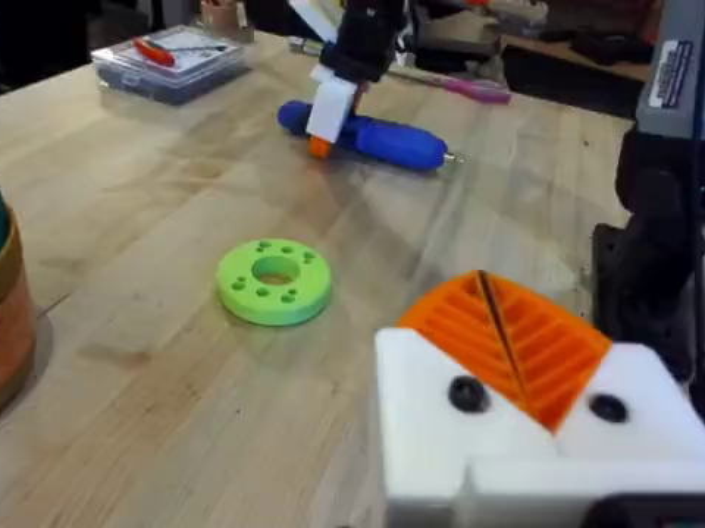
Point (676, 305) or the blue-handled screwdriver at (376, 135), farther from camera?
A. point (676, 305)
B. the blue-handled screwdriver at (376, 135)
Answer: B.
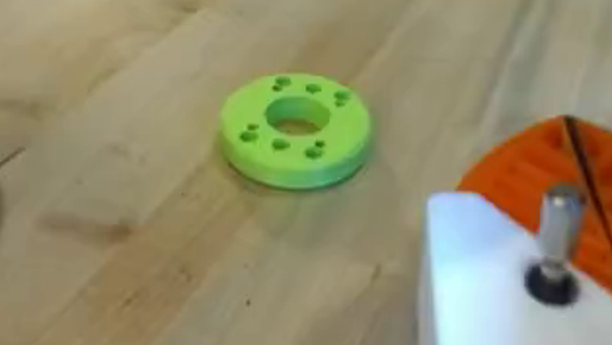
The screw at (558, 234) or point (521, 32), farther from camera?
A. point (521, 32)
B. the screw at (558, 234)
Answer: A.
